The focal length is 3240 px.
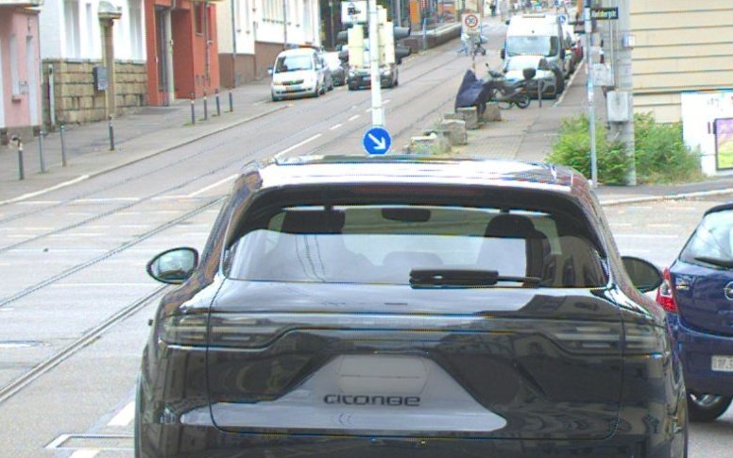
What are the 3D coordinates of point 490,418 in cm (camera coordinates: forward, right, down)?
(1050, 40, 61)

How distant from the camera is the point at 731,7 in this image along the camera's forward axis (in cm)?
6788

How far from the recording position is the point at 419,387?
10554 millimetres

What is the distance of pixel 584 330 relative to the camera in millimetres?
10589

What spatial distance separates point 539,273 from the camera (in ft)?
35.1

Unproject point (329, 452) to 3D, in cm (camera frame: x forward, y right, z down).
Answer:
(1049, -12, 72)

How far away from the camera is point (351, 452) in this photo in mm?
10487

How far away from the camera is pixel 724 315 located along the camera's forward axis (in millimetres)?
19282

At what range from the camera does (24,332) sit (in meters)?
27.3

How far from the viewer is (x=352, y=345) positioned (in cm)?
1063

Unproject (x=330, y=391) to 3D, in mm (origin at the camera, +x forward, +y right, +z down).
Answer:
(10361, -116, 518)

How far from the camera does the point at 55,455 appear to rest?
17.7 metres
